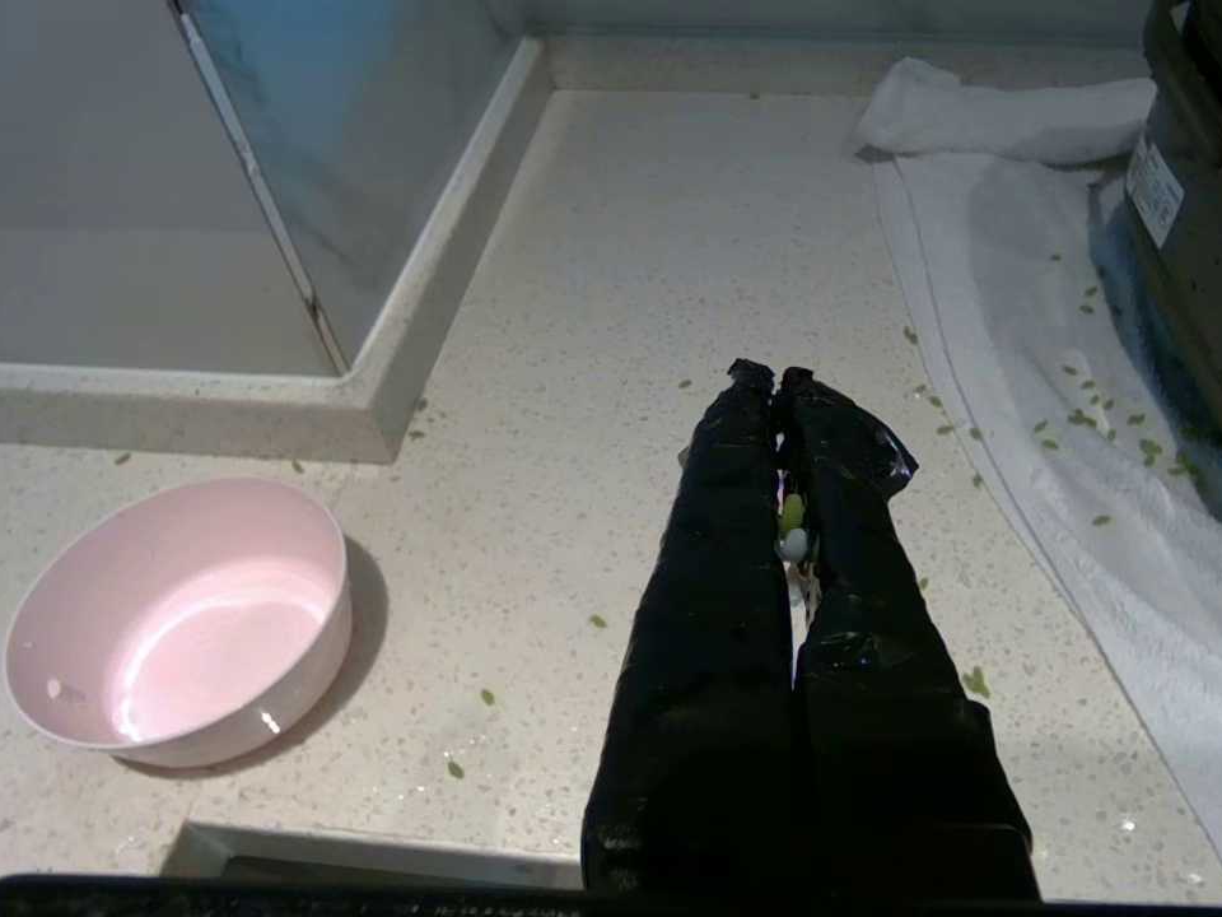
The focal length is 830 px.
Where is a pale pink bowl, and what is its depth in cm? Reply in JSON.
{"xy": [176, 647], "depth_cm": 34.1}
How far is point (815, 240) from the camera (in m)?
0.529
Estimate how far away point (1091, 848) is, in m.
0.292
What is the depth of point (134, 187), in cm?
31.9
